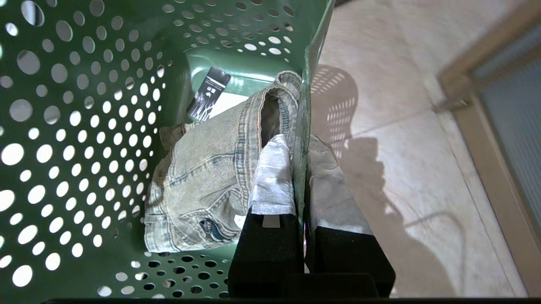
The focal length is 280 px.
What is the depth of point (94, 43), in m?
0.223
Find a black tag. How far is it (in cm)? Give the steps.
Pixel: (217, 78)
Endpoints: (194, 118), (221, 71)
Apparent size = √((221 − 194)² + (118 − 71)²) = 54 px
Real size ≈ 7.8 cm
Depth = focal length × real size / apparent size = 280 × 7.8 / 54 = 40.4 cm
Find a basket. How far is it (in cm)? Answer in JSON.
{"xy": [107, 61], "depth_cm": 24.3}
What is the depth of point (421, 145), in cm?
51.3
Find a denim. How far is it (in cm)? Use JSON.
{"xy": [192, 197], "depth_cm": 27.4}
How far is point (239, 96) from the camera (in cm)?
39.7
